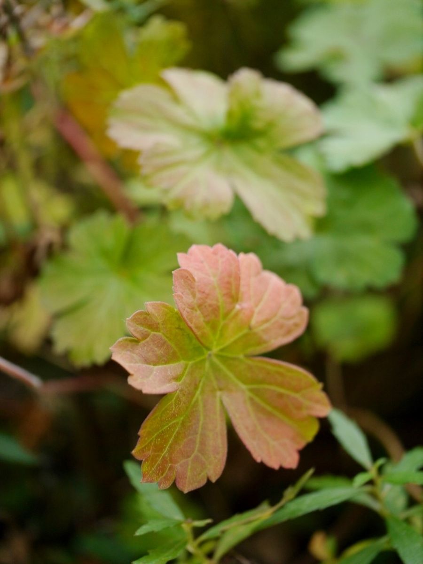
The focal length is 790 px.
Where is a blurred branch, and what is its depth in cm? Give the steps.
Pixel: (96, 164)
Endpoints: (57, 112), (135, 220)
Apparent size = √((135 - 57)² + (220 - 112)²) = 133 px
Real size ≈ 5.3 cm
Distance = focal length · real size / apparent size = 790 · 5.3 / 133 = 31.5 cm
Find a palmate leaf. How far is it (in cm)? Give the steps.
Pixel: (219, 369)
Endpoints: (212, 479), (229, 251)
Apparent size = √((229 - 212)² + (479 - 251)²) = 229 px
Real size ≈ 5.8 cm
Distance = focal length · real size / apparent size = 790 · 5.8 / 229 = 20.0 cm
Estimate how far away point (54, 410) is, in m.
0.367
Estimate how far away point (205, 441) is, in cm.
19.4
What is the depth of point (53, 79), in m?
0.292
